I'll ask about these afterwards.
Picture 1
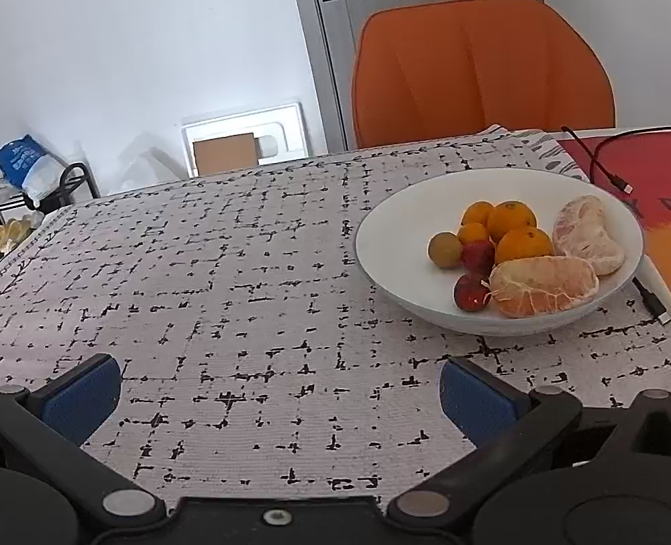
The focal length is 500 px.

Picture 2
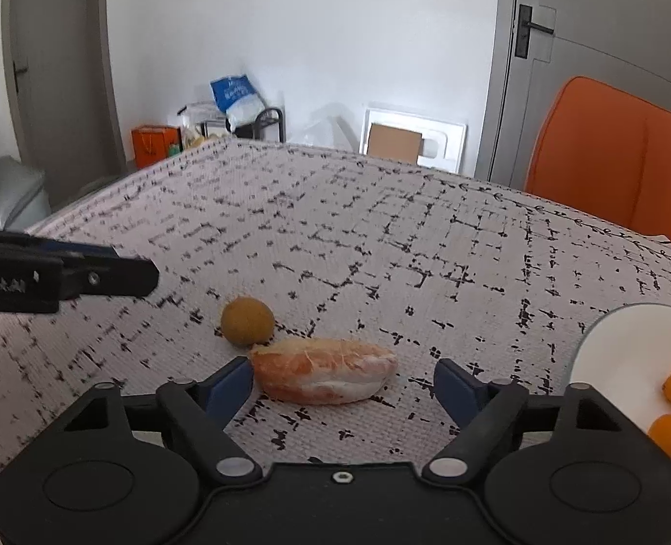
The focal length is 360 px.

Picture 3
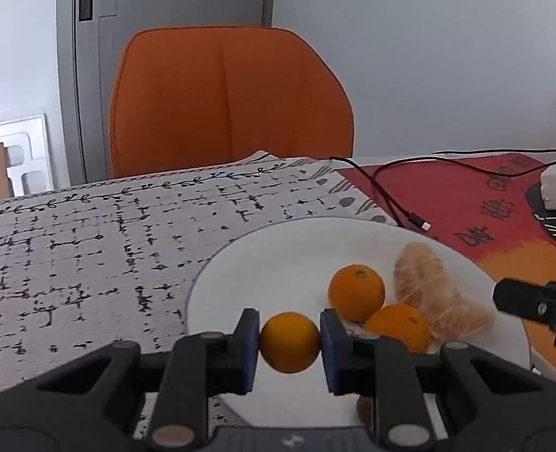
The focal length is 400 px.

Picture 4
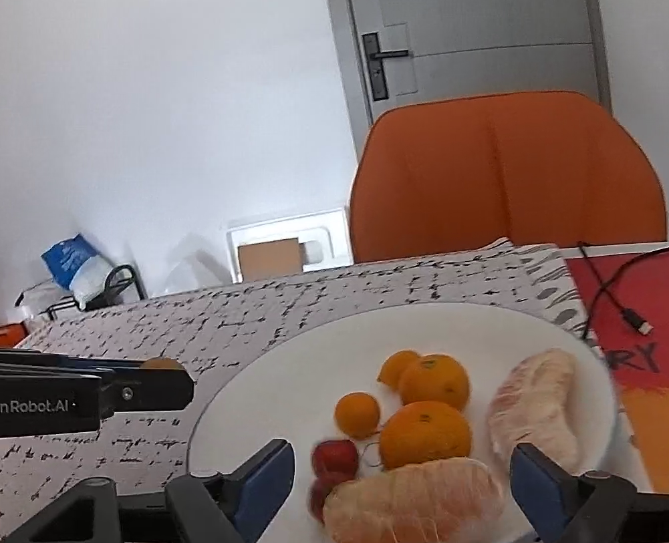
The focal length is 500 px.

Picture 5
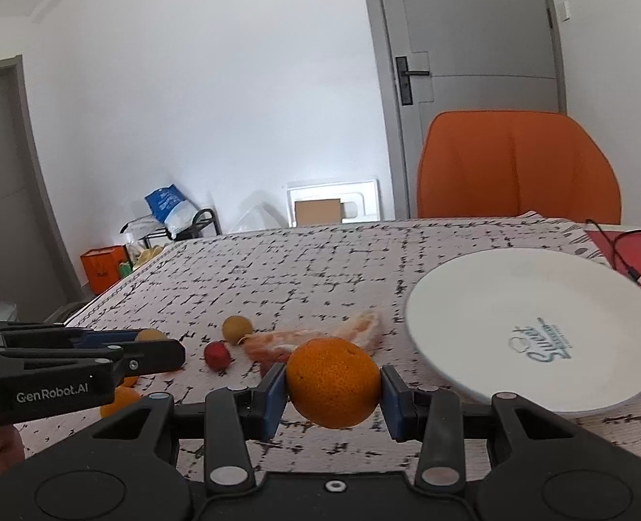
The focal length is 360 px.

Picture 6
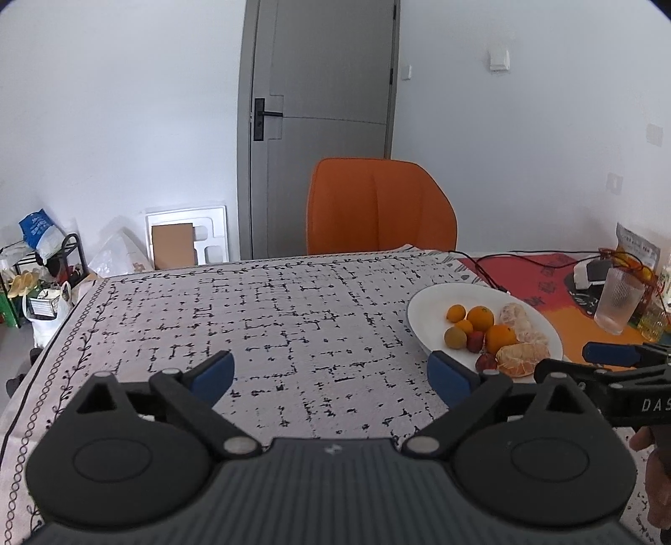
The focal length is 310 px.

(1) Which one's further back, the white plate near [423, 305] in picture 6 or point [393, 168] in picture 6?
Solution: point [393, 168] in picture 6
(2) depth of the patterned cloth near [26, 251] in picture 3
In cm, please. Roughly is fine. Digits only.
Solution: 30
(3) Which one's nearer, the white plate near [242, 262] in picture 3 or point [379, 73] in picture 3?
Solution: white plate near [242, 262] in picture 3
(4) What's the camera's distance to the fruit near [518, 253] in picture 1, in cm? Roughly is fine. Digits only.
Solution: 31
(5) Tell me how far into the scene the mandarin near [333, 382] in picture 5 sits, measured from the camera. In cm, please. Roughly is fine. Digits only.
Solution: 12
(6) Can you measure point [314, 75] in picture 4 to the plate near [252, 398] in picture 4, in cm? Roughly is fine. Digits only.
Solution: 154
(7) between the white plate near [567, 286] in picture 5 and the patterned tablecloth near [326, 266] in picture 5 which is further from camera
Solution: patterned tablecloth
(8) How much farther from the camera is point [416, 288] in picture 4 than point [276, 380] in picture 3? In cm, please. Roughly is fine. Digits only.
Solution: 21
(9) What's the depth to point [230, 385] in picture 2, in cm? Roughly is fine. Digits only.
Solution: 11
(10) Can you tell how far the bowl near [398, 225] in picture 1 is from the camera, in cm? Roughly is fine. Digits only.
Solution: 39
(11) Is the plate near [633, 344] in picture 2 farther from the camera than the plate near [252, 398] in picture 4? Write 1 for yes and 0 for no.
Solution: 0
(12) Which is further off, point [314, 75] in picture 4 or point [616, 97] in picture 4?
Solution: point [314, 75] in picture 4
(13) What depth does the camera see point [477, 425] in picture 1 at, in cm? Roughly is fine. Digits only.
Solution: 11
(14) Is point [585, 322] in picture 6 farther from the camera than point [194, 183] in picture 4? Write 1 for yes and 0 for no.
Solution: 0
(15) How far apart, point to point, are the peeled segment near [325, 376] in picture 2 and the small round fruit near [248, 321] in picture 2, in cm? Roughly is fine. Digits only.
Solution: 5
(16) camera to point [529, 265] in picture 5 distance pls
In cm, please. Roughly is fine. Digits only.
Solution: 29
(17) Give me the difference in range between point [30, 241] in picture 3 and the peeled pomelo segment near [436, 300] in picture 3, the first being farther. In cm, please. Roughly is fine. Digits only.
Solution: 7
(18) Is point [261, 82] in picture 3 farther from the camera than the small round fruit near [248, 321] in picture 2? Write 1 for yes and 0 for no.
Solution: 1
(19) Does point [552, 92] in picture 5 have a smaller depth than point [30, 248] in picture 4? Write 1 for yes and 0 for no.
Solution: 1
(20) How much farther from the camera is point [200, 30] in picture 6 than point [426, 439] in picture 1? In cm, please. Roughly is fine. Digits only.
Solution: 87
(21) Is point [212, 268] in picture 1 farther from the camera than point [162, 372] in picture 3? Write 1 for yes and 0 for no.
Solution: 1
